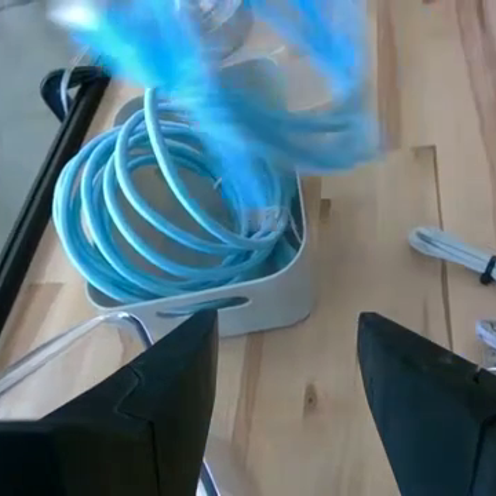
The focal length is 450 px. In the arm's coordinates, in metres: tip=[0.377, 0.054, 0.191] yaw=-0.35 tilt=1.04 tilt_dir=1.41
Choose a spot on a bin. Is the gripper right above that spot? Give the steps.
Bin: pixel (258, 295)
Where the gripper would land: (366, 478)
Offset right in the image ≈ -0.040 m
Offset up in the image ≈ 0.086 m
Image right, in the arm's axes = (cos(yaw), sin(yaw)) = (cos(-0.35), sin(-0.35)) = (0.939, -0.343)
Image up, in the arm's axes = (-sin(yaw), cos(yaw)) = (0.343, 0.939)
Move = offset right · image right + offset up · image up = -0.040 · (0.939, -0.343) + 0.086 · (0.343, 0.939) = (-0.008, 0.094) m
New position = tip + move = (0.377, 0.054) + (-0.008, 0.094) = (0.369, 0.148) m
Distance to move = √((-0.008)² + 0.094²) = 0.094 m
Lined up (within 0.02 m)? 0.094 ≥ 0.02, so no
